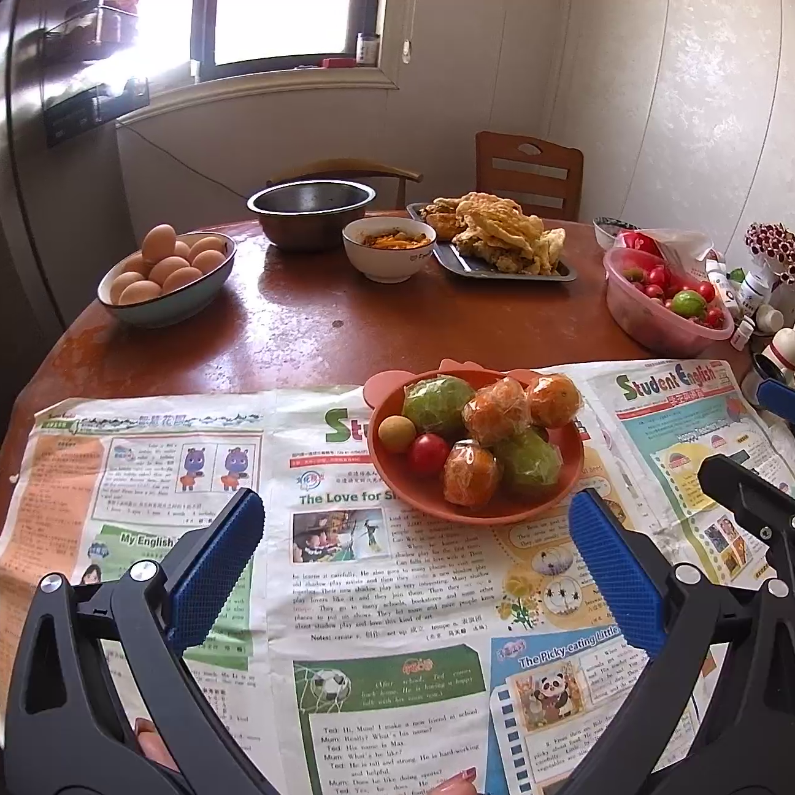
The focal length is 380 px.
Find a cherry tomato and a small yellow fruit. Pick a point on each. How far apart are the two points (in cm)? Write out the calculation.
Cherry tomato: at (427, 453), depth ≈ 24.5 cm
Small yellow fruit: at (396, 432), depth ≈ 25.4 cm
Difference across the image ≈ 2.4 cm
Depth difference = 25.4 - 24.5 = 0.9 cm
Straight-line distance = √(difference across the image² + depth difference²) = √(2.4² + 0.9²) = 2.6 cm
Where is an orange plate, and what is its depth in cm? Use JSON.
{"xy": [476, 517], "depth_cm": 23.9}
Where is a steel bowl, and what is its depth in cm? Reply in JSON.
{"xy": [310, 215], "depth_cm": 42.8}
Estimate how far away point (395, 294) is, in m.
0.435
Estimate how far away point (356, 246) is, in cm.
39.9
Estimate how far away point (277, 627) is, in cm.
17.6
